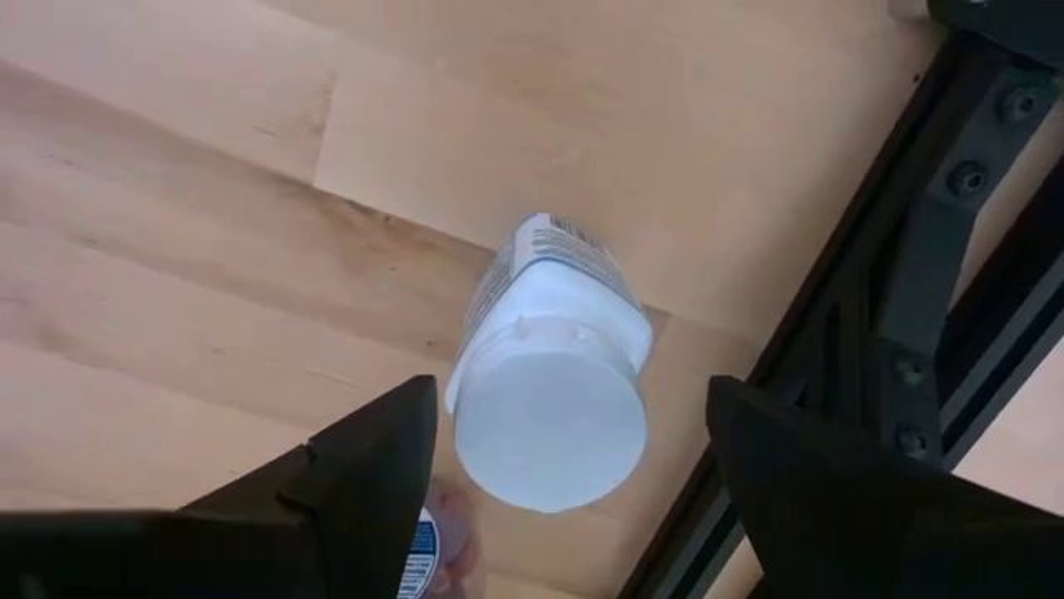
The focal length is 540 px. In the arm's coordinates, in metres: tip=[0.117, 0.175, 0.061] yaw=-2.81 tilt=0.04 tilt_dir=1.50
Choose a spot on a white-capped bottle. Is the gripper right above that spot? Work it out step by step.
White-capped bottle: at (541, 383)
Where the gripper would land: (579, 396)
Offset right in the image: about -0.008 m
Offset up in the image: about 0.004 m
Image right, in the arm's axes = (cos(yaw), sin(yaw)) = (cos(-2.81), sin(-2.81)) = (-0.946, -0.326)
Image up, in the arm's axes = (-sin(yaw), cos(yaw)) = (0.326, -0.946)
Move = offset right * image right + offset up * image up = -0.008 * (-0.946, -0.326) + 0.004 * (0.326, -0.946) = (0.009, -0.001) m
Target = tip + move = (0.117, 0.175) + (0.009, -0.001) = (0.126, 0.174) m
Distance to move = sqrt(0.009^2 + (-0.001)^2) = 0.009 m
Lined up (within 0.02 m)? 0.009 < 0.02, so yes
